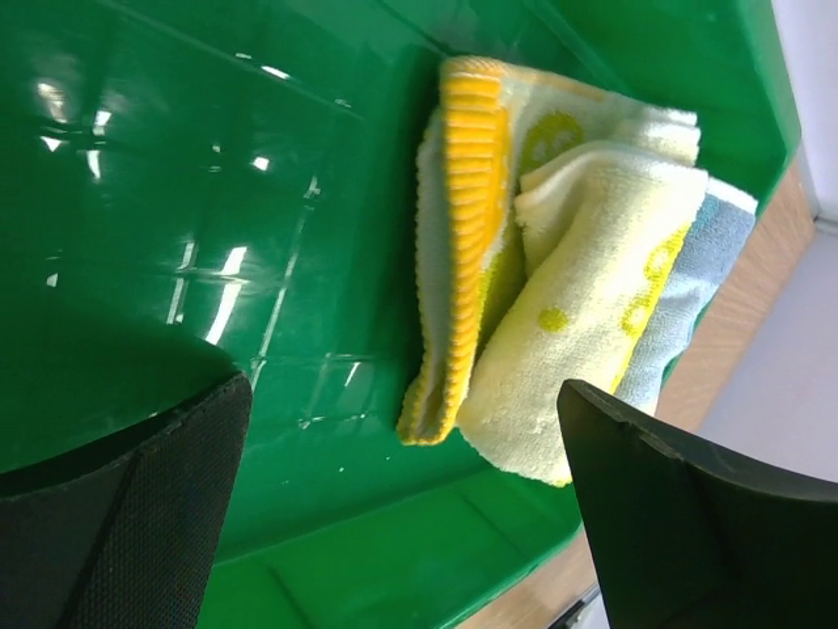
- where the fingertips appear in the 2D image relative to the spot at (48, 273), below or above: Below
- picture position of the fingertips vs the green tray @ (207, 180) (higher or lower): Lower
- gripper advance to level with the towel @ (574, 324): 2.4 cm
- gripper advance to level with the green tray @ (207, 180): 1.6 cm
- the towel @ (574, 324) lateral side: Right
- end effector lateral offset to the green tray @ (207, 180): 4.4 cm to the left
